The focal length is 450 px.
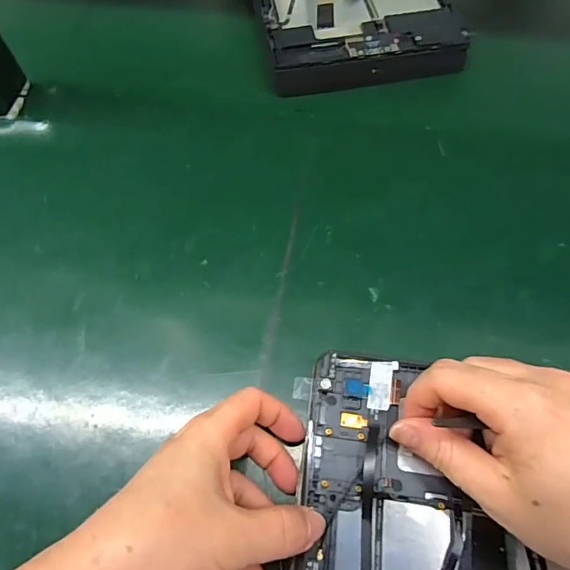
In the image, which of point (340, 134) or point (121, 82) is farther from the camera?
point (121, 82)

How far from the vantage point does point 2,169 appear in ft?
1.004

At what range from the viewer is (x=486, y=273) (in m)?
0.265

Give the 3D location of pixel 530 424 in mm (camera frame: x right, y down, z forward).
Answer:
(83, 46, 155)

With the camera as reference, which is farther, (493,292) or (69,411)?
(493,292)

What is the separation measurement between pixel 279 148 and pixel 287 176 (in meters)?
0.026

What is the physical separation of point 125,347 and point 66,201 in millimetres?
113

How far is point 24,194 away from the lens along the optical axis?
0.975ft

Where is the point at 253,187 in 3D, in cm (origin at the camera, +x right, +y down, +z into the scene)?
(-2.1, -6.6, 29.5)

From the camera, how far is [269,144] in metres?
0.313

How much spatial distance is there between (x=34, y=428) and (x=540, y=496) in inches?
9.04

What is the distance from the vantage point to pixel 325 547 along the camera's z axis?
0.189 m

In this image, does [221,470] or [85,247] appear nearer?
[221,470]

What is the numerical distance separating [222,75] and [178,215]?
15.4 cm

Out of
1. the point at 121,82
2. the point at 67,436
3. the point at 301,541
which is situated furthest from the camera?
the point at 121,82

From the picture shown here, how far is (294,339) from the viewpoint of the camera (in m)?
0.252

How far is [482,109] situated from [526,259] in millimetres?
132

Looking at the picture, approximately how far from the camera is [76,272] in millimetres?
273

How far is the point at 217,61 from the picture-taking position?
1.255ft

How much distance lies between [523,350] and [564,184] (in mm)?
126

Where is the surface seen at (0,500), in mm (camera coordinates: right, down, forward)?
(-140, 105, 222)

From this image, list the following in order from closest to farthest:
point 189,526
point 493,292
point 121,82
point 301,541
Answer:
point 189,526 < point 301,541 < point 493,292 < point 121,82

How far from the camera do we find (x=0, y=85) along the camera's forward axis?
1.000 ft
